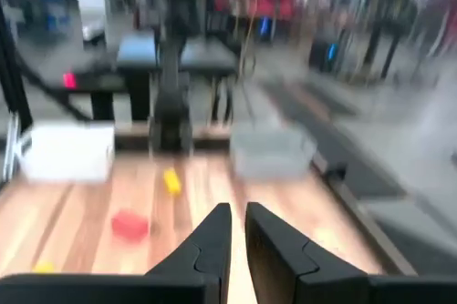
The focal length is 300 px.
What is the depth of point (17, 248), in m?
0.50
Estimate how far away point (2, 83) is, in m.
0.67
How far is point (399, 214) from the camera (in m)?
1.95
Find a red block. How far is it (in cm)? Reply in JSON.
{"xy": [129, 223], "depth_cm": 52.6}
